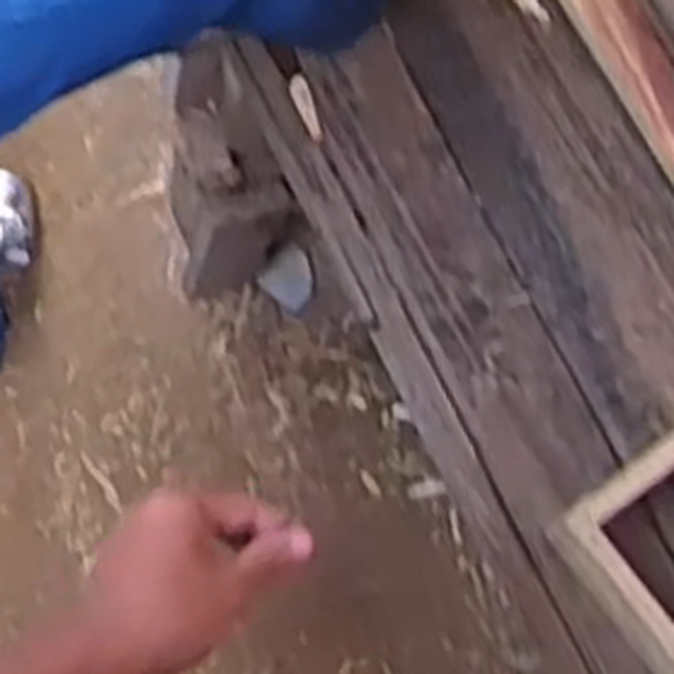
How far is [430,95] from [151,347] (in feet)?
2.227

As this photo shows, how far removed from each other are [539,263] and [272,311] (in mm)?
643

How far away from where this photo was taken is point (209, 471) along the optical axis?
1612 millimetres

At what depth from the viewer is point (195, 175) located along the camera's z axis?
1340 millimetres

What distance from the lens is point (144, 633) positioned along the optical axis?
61.3 centimetres

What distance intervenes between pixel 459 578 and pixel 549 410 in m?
0.567

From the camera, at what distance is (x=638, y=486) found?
925 millimetres

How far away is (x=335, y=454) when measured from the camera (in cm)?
160.7

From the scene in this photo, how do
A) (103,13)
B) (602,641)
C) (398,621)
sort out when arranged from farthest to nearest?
(398,621)
(602,641)
(103,13)

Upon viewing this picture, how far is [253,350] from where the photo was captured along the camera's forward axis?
1638 mm

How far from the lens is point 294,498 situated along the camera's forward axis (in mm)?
1592

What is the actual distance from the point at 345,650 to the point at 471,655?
0.132 metres

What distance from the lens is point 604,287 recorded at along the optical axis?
3.382 ft

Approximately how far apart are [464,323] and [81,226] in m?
0.776

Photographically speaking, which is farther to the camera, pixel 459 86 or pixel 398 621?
pixel 398 621

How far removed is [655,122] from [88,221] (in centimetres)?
82.6

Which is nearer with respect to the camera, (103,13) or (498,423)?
(103,13)

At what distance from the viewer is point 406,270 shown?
1027 mm

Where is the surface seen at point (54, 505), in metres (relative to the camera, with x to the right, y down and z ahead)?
(-0.323, 0.192, 1.601)

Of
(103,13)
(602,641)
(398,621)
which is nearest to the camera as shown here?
(103,13)

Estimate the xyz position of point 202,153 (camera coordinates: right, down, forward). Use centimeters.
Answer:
(-12.8, -17.5, 132.3)

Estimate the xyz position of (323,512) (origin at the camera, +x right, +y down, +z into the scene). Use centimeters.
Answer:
(-1.6, 19.5, 159.6)
